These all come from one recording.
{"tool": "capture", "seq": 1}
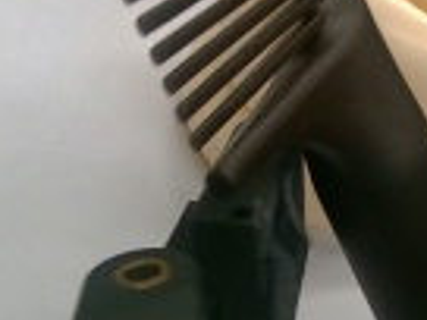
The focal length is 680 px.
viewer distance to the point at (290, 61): 9 cm.
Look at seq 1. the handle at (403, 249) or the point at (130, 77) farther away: The point at (130, 77).
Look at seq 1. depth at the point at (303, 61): 9 cm.
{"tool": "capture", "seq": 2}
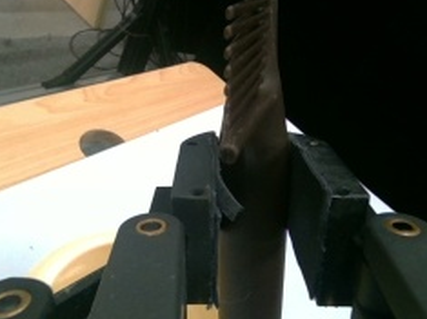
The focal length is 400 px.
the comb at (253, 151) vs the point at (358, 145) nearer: The comb at (253, 151).
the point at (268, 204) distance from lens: 10 cm.
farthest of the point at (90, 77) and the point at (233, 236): The point at (90, 77).
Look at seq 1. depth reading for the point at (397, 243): 9 cm.
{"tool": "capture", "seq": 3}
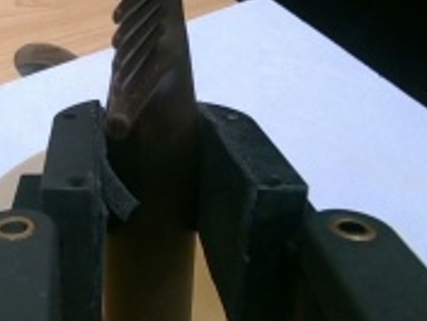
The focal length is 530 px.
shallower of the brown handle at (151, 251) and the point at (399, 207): The brown handle at (151, 251).
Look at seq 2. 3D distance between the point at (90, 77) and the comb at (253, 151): 160 cm.
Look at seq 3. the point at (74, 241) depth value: 8 cm.
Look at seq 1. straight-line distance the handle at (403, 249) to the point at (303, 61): 3 cm.
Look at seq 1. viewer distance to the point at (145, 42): 29 cm.
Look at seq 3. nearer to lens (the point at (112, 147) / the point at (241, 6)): The point at (112, 147).
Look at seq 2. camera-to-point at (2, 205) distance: 28 cm.
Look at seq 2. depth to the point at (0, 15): 164 cm.
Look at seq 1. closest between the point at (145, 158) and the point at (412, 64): The point at (412, 64).
